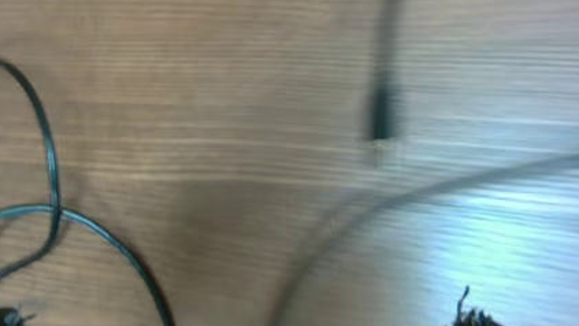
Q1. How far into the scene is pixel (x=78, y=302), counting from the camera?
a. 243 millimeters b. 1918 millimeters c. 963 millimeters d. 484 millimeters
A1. a

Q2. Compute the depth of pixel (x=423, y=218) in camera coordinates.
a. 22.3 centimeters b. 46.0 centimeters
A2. a

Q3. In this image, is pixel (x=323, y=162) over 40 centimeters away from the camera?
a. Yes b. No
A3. b

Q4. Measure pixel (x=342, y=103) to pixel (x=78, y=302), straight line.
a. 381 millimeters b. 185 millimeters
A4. b

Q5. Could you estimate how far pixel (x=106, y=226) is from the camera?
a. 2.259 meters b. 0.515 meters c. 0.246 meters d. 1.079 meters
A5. c

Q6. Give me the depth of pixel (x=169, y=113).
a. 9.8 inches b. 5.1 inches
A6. a

